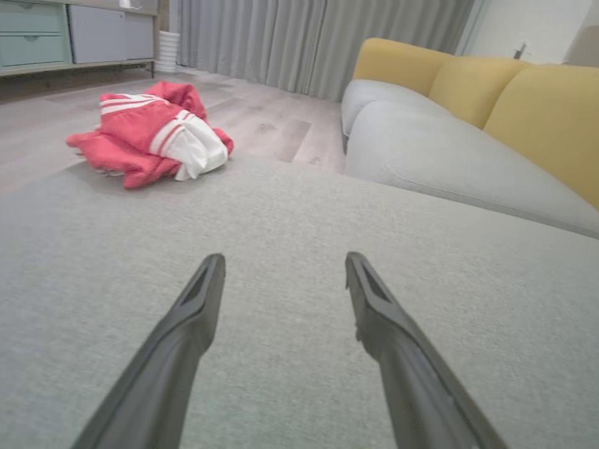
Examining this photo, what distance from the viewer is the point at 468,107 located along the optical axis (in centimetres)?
172.9

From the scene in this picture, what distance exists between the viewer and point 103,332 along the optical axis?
0.170m

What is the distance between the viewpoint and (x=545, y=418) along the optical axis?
17.9 centimetres

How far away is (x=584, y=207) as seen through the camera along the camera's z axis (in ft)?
2.269

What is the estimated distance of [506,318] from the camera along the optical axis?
0.790 feet

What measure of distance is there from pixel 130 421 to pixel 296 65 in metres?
3.845

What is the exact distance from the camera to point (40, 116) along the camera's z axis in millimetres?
1402

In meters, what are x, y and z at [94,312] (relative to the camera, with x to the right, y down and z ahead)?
(-0.128, 0.055, 0.179)

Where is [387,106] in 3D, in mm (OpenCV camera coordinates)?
(371, -498, 1327)

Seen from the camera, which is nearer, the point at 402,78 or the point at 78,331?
the point at 78,331

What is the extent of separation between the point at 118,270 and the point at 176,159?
0.154m

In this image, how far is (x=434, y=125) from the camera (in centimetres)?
105.0

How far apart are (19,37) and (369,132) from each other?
178.8 cm

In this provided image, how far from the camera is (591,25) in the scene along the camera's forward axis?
1414mm

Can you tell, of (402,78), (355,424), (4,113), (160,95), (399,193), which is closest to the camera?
(355,424)

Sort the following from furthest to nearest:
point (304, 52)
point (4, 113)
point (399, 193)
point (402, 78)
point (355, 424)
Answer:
point (304, 52)
point (402, 78)
point (4, 113)
point (399, 193)
point (355, 424)

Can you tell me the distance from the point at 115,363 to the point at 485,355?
23.4 centimetres

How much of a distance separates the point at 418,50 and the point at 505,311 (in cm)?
287.3

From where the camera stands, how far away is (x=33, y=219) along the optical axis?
24.3 centimetres

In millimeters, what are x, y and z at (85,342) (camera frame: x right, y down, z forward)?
(-123, 68, 164)

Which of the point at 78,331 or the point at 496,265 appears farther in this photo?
the point at 496,265

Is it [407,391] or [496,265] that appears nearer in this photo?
[407,391]

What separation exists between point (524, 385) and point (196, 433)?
20.3cm
